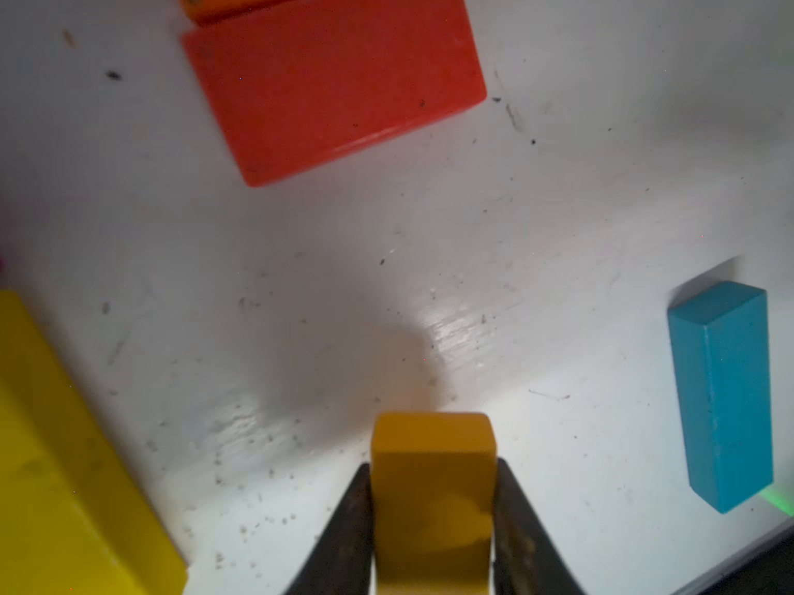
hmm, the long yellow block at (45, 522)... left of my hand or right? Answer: left
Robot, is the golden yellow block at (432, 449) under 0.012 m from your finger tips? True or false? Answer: false
